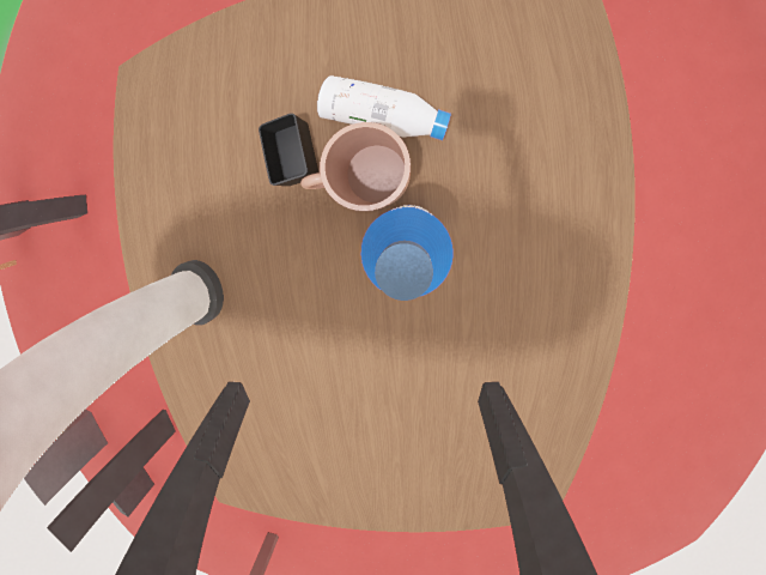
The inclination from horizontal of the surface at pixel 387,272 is 0°.
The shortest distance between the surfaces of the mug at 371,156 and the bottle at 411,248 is 0.6 centimeters.
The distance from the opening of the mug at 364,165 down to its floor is 8.2 centimeters.
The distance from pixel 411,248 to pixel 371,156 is 20.1 centimeters.
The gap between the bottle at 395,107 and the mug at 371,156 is 0.7 centimeters.
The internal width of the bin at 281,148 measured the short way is 4.0 centimeters.
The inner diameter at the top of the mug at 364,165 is 6.6 centimeters.
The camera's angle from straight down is 17°.
